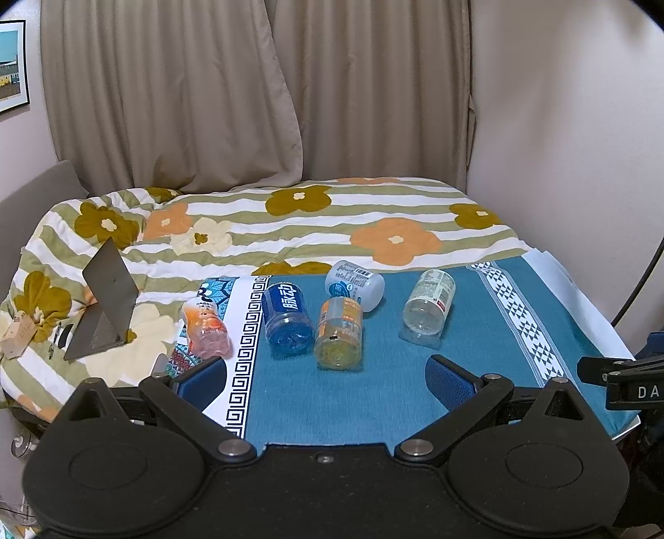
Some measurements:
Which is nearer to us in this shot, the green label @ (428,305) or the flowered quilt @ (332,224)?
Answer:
The green label.
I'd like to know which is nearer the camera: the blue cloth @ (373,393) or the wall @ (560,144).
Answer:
The blue cloth.
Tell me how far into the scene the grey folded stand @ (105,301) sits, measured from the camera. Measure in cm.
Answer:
61.1 cm.
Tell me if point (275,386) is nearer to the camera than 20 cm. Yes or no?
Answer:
No.
